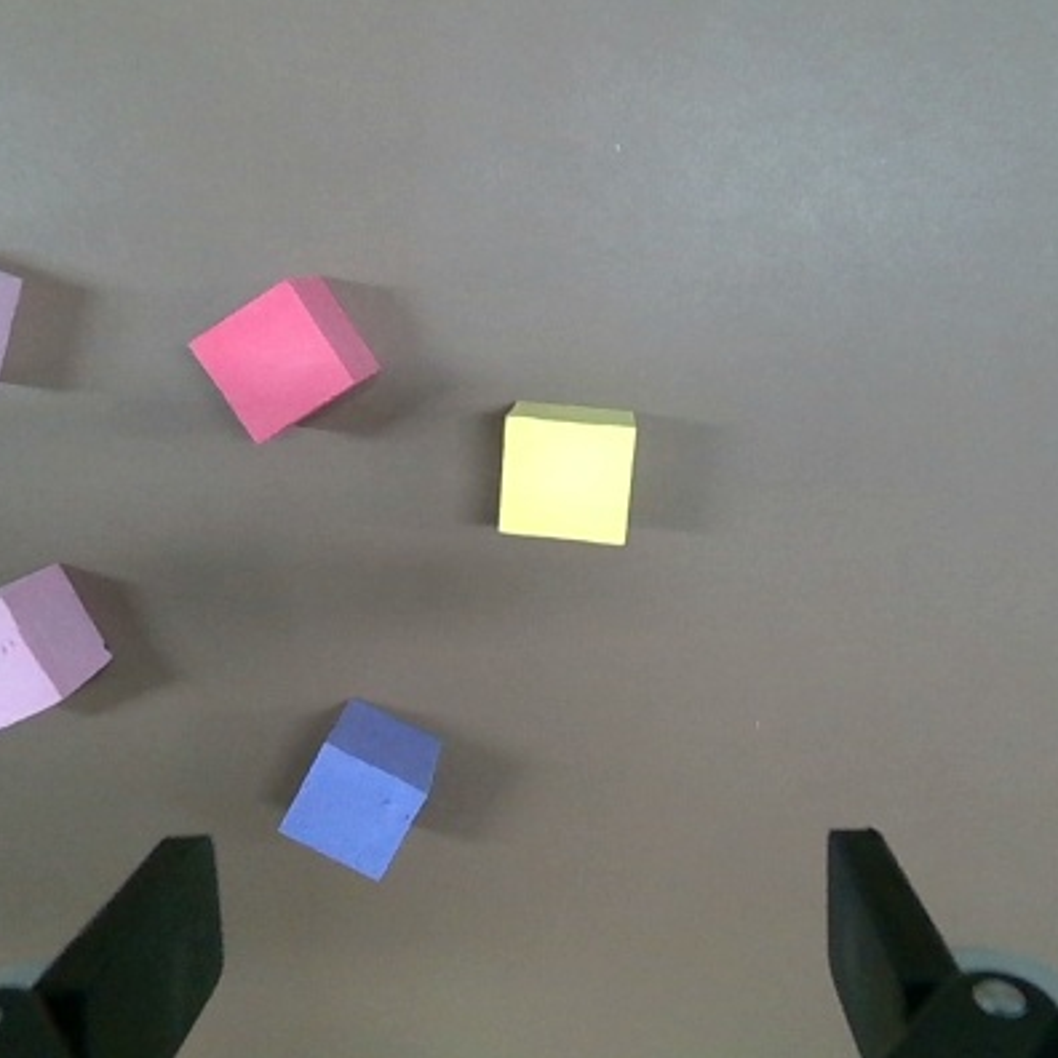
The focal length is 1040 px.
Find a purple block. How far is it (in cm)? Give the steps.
Location: (364, 792)
Edge pixels: (329, 856), (401, 719)
Apparent span = sqrt((401 - 329)**2 + (856 - 719)**2) = 155 px
Physical span ~ 8.1 cm
Depth = focal length * physical span / apparent span = 1040 * 8.1 / 155 = 54.3 cm
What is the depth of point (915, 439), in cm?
55.6
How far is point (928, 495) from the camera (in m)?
0.561
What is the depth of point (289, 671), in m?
0.589
